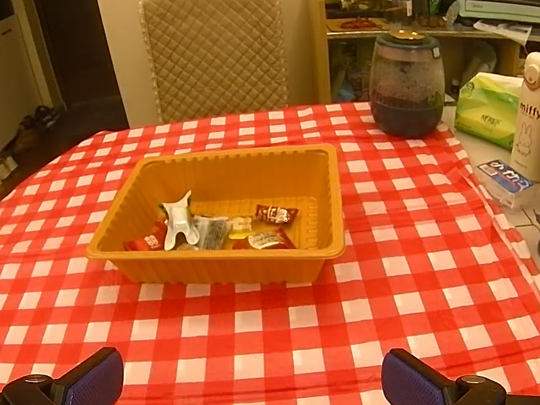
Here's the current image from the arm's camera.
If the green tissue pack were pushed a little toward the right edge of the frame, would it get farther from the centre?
yes
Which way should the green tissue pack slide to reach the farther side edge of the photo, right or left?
left
